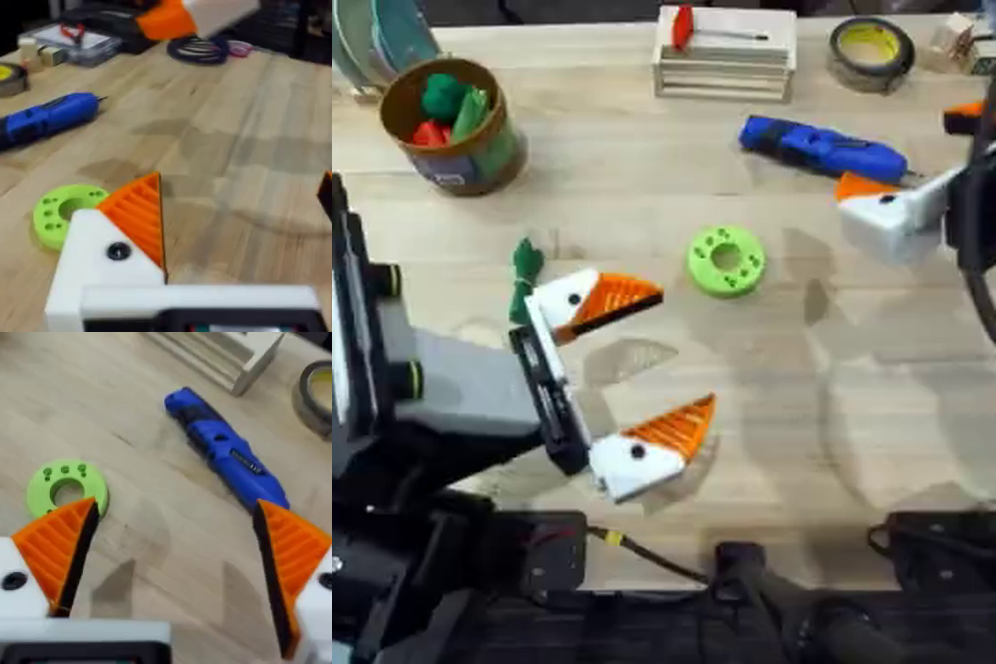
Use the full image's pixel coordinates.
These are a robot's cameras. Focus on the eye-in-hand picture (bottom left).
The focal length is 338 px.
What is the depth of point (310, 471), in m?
0.45
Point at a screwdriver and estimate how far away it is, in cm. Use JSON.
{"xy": [221, 448], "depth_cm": 39.9}
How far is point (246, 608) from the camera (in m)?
0.37
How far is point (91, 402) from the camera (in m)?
0.45
